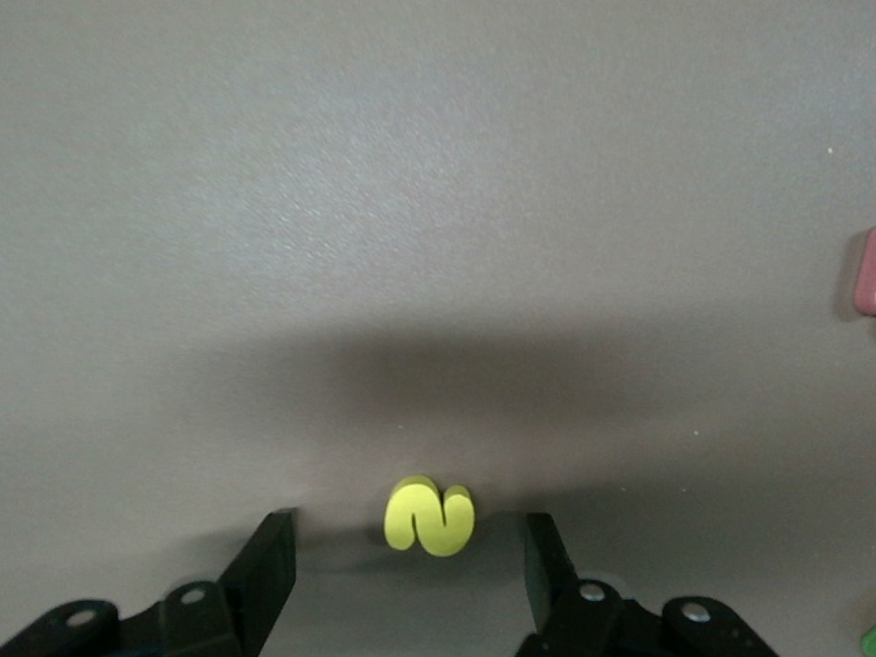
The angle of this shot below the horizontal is 84 degrees.
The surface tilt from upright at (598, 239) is 90 degrees.
